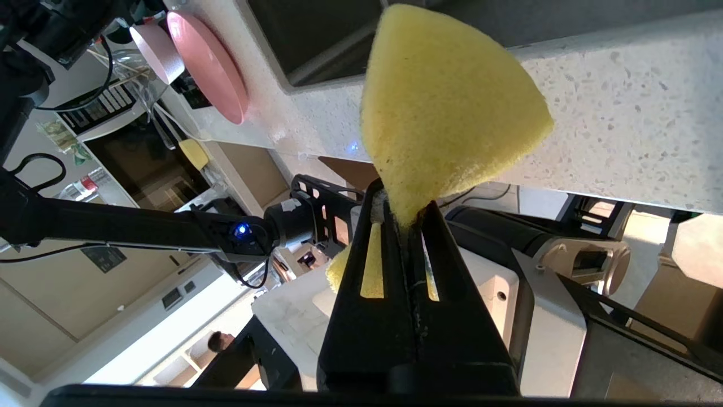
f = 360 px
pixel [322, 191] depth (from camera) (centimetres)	70
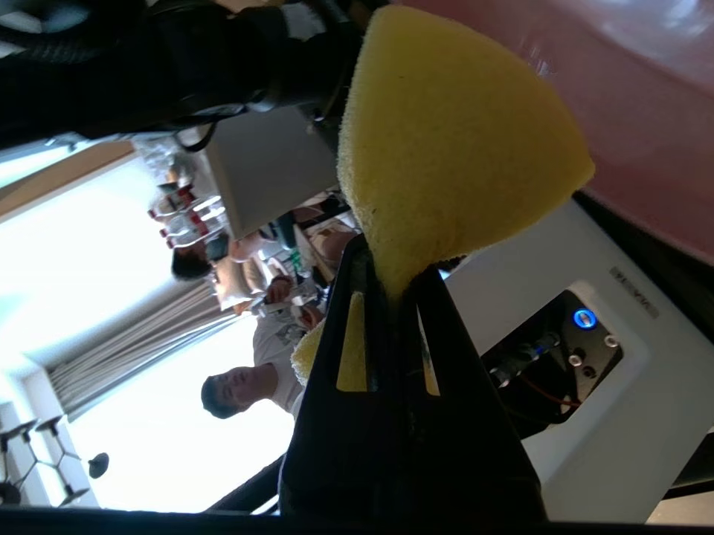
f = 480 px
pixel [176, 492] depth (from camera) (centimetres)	352
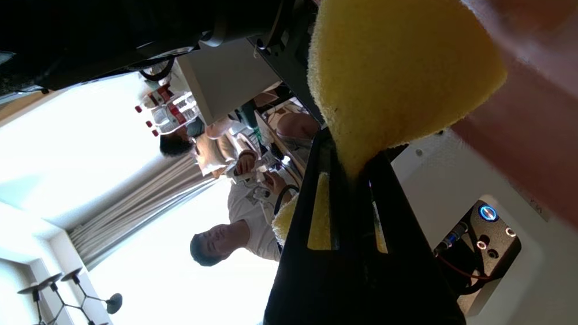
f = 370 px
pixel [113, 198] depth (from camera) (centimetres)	445
